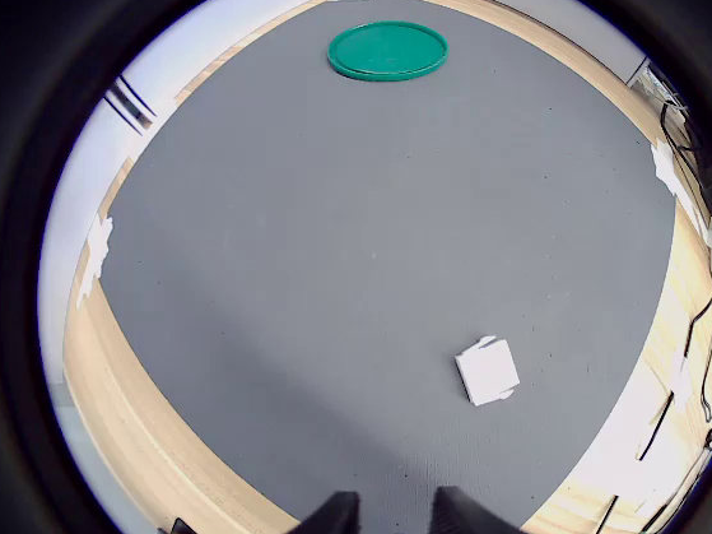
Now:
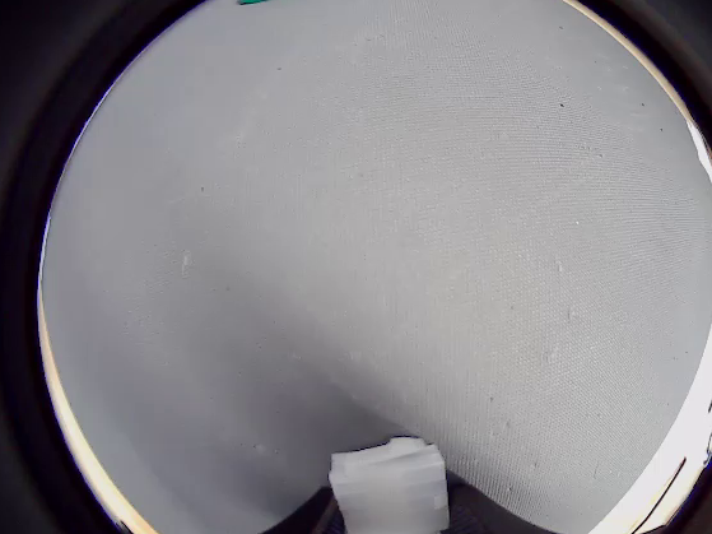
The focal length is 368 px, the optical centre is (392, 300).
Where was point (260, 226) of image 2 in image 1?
[418, 242]
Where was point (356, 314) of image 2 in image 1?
[465, 279]
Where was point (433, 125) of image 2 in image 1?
[488, 197]
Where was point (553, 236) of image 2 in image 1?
[542, 244]
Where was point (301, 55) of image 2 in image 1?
[418, 150]
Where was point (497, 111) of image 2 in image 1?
[515, 188]
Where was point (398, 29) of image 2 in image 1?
[464, 136]
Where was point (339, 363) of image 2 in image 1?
[459, 301]
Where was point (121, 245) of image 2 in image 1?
[308, 246]
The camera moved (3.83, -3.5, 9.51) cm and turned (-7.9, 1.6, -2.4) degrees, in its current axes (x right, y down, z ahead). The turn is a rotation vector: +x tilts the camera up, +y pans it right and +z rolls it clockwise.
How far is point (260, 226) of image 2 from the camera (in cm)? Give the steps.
Match in image 1: (418, 242)
Lens distortion: too large to triangulate
Depth by eye ≈ 7.3 cm
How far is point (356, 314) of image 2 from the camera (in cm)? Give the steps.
Match in image 1: (465, 279)
Lens distortion: small
With the camera's turn undone = (465, 279) rotated by (7.9, -1.6, 2.4) degrees = (457, 231)
Disparity in x = 457 - 356 = 101 px
Pixels from centre = 457 - 392 = 65 px
Depth = (focal length × move right - pixels from centre × move ahead) / disparity = (368 × 3.83 - 65 × 9.51) / 101 = (1409.44 - 618.15) / 101 = 791.29 / 101 = 7.8 cm
